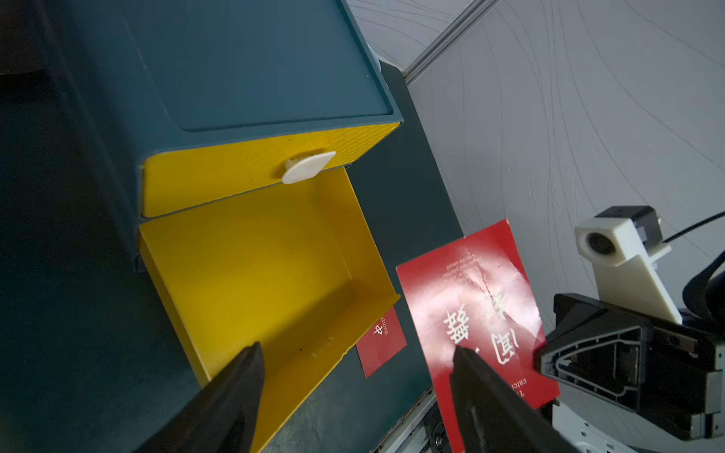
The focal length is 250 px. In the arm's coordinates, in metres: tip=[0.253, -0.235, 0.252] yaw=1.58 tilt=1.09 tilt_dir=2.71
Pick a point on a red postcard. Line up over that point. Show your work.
Red postcard: pixel (469, 296)
Where the gripper would land: (213, 358)
Gap right in the picture ≈ 0.140 m
Gap up in the picture ≈ 0.043 m
Picture right, in the arm's axes = (cos(yaw), sin(yaw)) = (cos(1.58), sin(1.58)) = (-0.009, 1.000)
Picture up, in the arm's axes = (-sin(yaw), cos(yaw)) = (-1.000, -0.009)
Move = gap right × picture right + gap up × picture up = 0.140 × (-0.009, 1.000) + 0.043 × (-1.000, -0.009) = (-0.044, 0.140) m
New position = tip + move = (0.253, -0.235) + (-0.044, 0.140) = (0.209, -0.095) m
Length of the move = √((-0.044)² + 0.140²) = 0.147 m
Already lined up (within 0.02 m)? 0.147 ≥ 0.02, so no
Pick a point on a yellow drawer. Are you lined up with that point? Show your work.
Yellow drawer: pixel (265, 266)
Where the gripper would land: (213, 358)
Gap right in the picture ≈ 0.016 m
Gap up in the picture ≈ 0.077 m
Picture right, in the arm's axes = (cos(yaw), sin(yaw)) = (cos(1.58), sin(1.58)) = (-0.009, 1.000)
Picture up, in the arm's axes = (-sin(yaw), cos(yaw)) = (-1.000, -0.009)
Move = gap right × picture right + gap up × picture up = 0.016 × (-0.009, 1.000) + 0.077 × (-1.000, -0.009) = (-0.077, 0.015) m
New position = tip + move = (0.253, -0.235) + (-0.077, 0.015) = (0.176, -0.220) m
Length of the move = √((-0.077)² + 0.015²) = 0.078 m
Lined up (within 0.02 m)? 0.078 ≥ 0.02, so no
